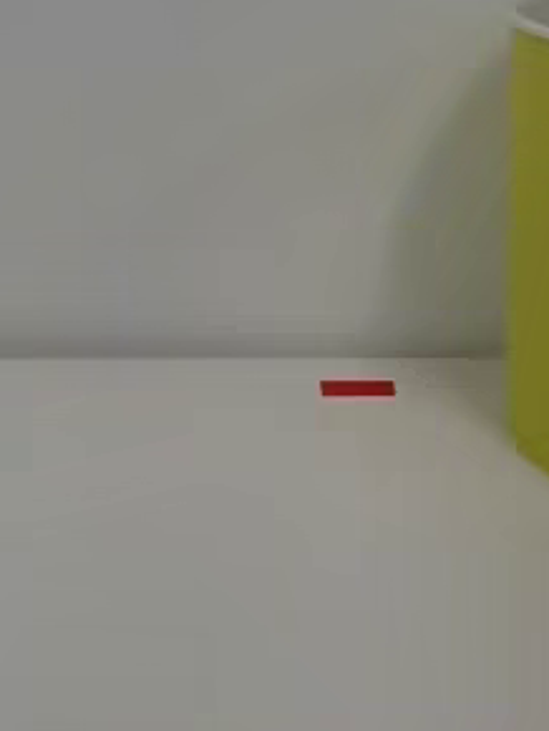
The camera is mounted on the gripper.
Operator: distance from camera to pixel 220,66? Tell me briefly.
Robot: 56.5 cm, roughly.
Operator: What's the camera's distance to pixel 240,71? Tell me briefly.
Robot: Looks like 56.5 cm.
Operator: I need to know which of pixel 21,364 and pixel 492,593 is farther from the camera. Answer in a sentence.
Robot: It would be pixel 21,364.
